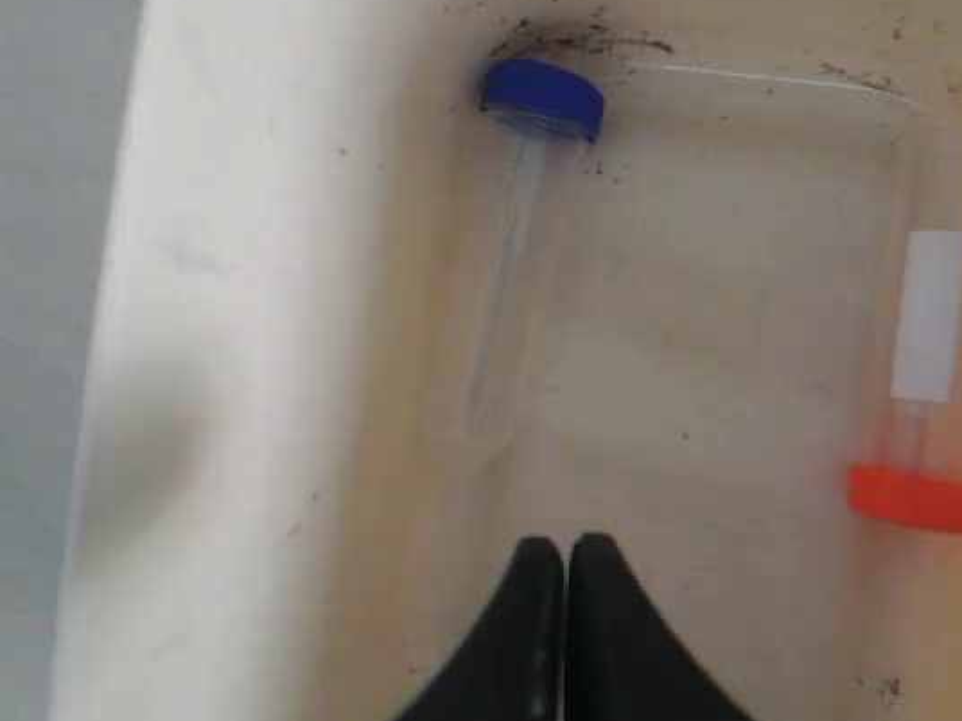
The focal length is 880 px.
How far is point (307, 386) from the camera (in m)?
0.196
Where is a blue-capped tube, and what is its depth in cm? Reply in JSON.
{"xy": [537, 99], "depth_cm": 23.3}
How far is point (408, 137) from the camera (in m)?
0.220
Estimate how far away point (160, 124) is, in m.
0.139
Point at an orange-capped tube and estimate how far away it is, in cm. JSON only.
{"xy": [927, 499], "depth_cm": 22.5}
